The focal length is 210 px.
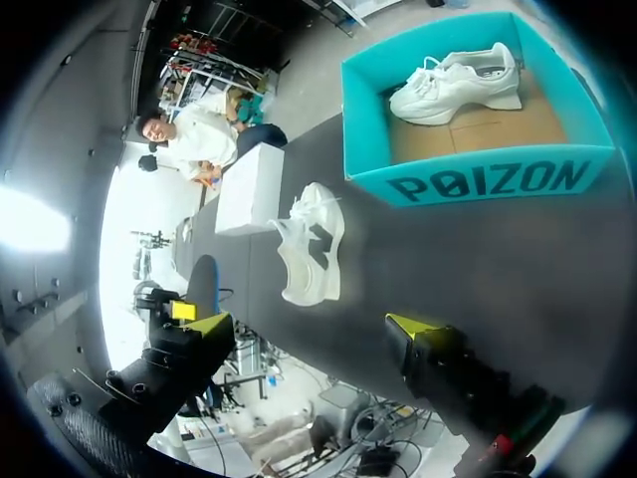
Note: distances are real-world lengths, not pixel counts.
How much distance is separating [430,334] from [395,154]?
15.43 inches

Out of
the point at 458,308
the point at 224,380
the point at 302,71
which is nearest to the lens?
the point at 458,308

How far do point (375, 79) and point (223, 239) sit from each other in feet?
3.354

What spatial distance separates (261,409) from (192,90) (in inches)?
195.21

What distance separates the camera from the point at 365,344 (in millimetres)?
397

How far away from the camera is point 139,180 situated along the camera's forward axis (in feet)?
10.642

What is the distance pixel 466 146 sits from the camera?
0.881 feet

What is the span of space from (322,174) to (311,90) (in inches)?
82.38

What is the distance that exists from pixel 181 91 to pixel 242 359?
4.032 metres

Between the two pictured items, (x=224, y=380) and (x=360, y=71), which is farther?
(x=224, y=380)

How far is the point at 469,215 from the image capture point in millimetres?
273

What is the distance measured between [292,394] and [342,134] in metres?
2.170

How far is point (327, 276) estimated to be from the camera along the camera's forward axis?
452 millimetres

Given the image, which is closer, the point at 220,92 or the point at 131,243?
the point at 131,243

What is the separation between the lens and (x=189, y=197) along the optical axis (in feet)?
13.429

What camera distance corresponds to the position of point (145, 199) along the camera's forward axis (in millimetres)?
3361

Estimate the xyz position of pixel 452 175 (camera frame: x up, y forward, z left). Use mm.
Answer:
(82, 209, -175)

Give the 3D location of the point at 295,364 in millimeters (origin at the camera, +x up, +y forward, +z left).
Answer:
(-1134, 1696, 152)

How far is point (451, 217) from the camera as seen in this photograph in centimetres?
29.9

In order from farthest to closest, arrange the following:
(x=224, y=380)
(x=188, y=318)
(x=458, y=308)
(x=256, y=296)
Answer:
(x=224, y=380) → (x=256, y=296) → (x=458, y=308) → (x=188, y=318)

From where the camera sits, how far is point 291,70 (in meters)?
2.402

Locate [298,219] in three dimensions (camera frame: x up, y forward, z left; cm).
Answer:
(4.7, 45.2, 2.9)
